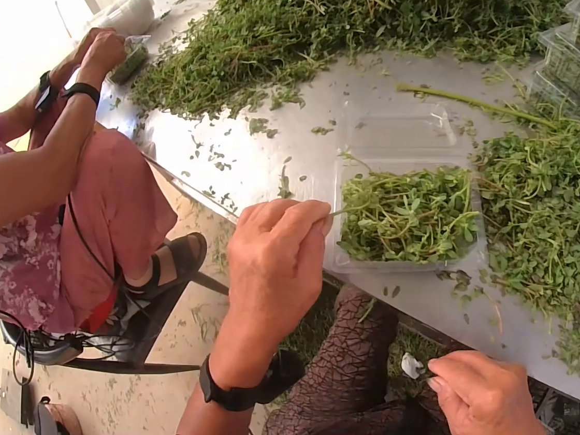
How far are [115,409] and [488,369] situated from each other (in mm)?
1385

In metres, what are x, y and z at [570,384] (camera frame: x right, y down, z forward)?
(0.261, 0.164, 0.184)

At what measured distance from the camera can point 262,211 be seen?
9.40 inches

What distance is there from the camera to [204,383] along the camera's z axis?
24.7 centimetres

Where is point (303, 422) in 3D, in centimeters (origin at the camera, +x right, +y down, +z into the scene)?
(0.5, 29.0, 38.9)

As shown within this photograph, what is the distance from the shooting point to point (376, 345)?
410mm

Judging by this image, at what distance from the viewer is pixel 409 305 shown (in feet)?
0.880

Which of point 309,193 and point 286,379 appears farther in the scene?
point 309,193

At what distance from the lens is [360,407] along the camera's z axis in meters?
0.392

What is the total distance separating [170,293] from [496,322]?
0.695 meters

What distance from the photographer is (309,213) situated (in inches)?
9.19

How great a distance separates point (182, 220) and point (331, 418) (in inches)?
41.15

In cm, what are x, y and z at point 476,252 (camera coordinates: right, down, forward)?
(17.5, 3.3, 26.3)

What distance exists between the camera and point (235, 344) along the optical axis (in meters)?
0.235

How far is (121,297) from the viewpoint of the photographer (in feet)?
2.215

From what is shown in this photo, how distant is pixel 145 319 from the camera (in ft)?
2.301

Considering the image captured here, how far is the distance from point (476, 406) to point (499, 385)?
2.4 centimetres

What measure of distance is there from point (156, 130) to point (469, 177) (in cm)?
43.2

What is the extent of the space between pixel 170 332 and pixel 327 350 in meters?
0.875
